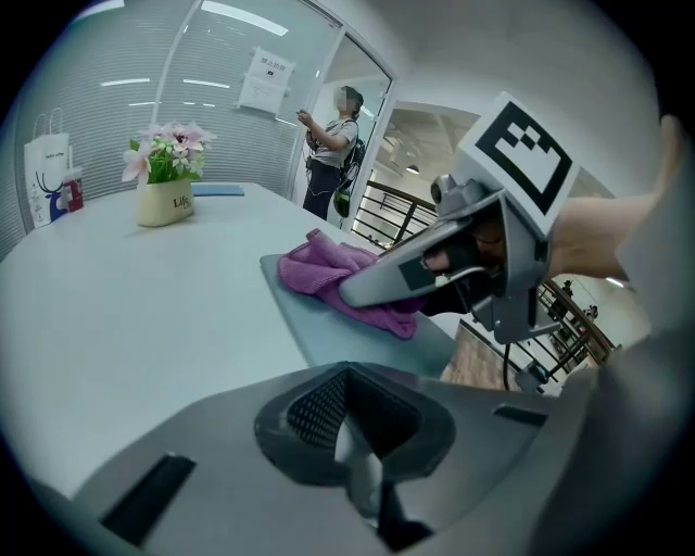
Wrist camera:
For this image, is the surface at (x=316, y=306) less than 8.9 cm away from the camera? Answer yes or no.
No

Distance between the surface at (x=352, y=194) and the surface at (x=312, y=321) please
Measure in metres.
Around 2.195 m

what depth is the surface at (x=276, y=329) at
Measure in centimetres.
Around 12.8 cm

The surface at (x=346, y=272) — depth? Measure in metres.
Around 0.136 m

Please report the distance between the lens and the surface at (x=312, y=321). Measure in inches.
Around 5.5 in

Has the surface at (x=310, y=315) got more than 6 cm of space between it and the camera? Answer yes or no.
Yes

